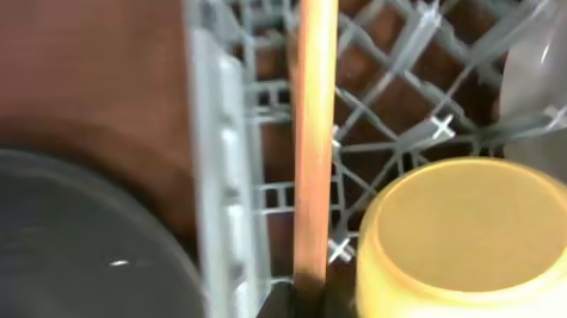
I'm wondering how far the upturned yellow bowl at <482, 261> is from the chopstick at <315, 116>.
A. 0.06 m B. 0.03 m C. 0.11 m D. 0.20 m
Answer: C
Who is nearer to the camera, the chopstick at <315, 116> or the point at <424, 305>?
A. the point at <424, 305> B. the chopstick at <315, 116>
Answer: B
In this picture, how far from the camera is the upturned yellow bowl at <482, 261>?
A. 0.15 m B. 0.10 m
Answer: A
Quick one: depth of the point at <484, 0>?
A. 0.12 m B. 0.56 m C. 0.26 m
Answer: C
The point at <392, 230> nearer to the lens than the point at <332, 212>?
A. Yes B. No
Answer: A
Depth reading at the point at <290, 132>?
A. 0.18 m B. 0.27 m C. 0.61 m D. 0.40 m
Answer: B
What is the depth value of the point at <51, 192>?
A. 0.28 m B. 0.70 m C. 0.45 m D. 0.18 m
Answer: A
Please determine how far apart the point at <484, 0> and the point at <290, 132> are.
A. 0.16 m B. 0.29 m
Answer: A
